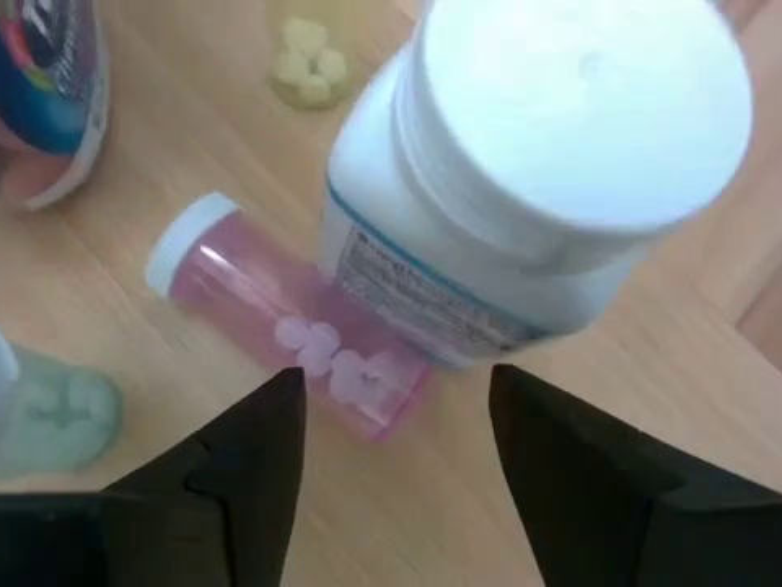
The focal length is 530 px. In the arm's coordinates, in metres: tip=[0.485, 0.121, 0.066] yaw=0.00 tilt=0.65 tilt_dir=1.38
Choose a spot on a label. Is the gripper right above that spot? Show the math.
Label: pixel (465, 331)
Where the gripper would land: (389, 394)
Offset right in the picture ≈ 0.006 m
Offset up in the picture ≈ 0.007 m
Picture right, in the arm's axes = (cos(yaw), sin(yaw)) = (cos(0.00), sin(0.00)) = (1.000, 0.000)
Picture up, in the arm's axes = (-sin(yaw), cos(yaw)) = (0.000, 1.000)
Move = offset right * picture right + offset up * picture up = 0.006 * (1.000, 0.000) + 0.007 * (0.000, 1.000) = (0.006, 0.007) m
New position = tip + move = (0.485, 0.121) + (0.006, 0.007) = (0.491, 0.128) m
Distance to move = sqrt(0.006^2 + 0.007^2) = 0.009 m
Lined up (within 0.02 m)? 0.009 < 0.02, so yes
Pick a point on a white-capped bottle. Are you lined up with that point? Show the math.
White-capped bottle: pixel (544, 136)
Where the gripper would land: (389, 394)
Offset right in the picture ≈ 0.000 m
Offset up in the picture ≈ 0.018 m
Picture right, in the arm's axes = (cos(yaw), sin(yaw)) = (cos(0.00), sin(0.00)) = (1.000, 0.000)
Picture up, in the arm's axes = (-sin(yaw), cos(yaw)) = (0.000, 1.000)
Move = offset right * picture right + offset up * picture up = 0.000 * (1.000, 0.000) + 0.018 * (0.000, 1.000) = (0.000, 0.018) m
New position = tip + move = (0.485, 0.121) + (0.000, 0.018) = (0.485, 0.139) m
Distance to move = sqrt(0.000^2 + 0.018^2) = 0.018 m
Lined up (within 0.02 m)? 0.018 < 0.02, so yes
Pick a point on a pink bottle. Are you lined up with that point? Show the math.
Pink bottle: pixel (222, 269)
Where the gripper would land: (389, 394)
Offset right in the picture ≈ -0.038 m
Offset up in the picture ≈ 0.025 m
Picture right, in the arm's axes = (cos(yaw), sin(yaw)) = (cos(0.00), sin(0.00)) = (1.000, 0.000)
Picture up, in the arm's axes = (-sin(yaw), cos(yaw)) = (0.000, 1.000)
Move = offset right * picture right + offset up * picture up = -0.038 * (1.000, 0.000) + 0.025 * (0.000, 1.000) = (-0.038, 0.025) m
New position = tip + move = (0.485, 0.121) + (-0.038, 0.025) = (0.447, 0.146) m
Distance to move = sqrt((-0.038)^2 + 0.025^2) = 0.045 m
Lined up (within 0.02 m)? 0.045 >= 0.02, so no
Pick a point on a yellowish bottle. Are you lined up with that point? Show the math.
Yellowish bottle: pixel (298, 38)
Where the gripper would land: (389, 394)
Offset right in the picture ≈ -0.023 m
Offset up in the picture ≈ 0.092 m
Picture right, in the arm's axes = (cos(yaw), sin(yaw)) = (cos(0.00), sin(0.00)) = (1.000, 0.000)
Picture up, in the arm's axes = (-sin(yaw), cos(yaw)) = (0.000, 1.000)
Move = offset right * picture right + offset up * picture up = -0.023 * (1.000, 0.000) + 0.092 * (0.000, 1.000) = (-0.023, 0.092) m
New position = tip + move = (0.485, 0.121) + (-0.023, 0.092) = (0.462, 0.213) m
Distance to move = sqrt((-0.023)^2 + 0.092^2) = 0.095 m
Lined up (within 0.02 m)? 0.095 >= 0.02, so no
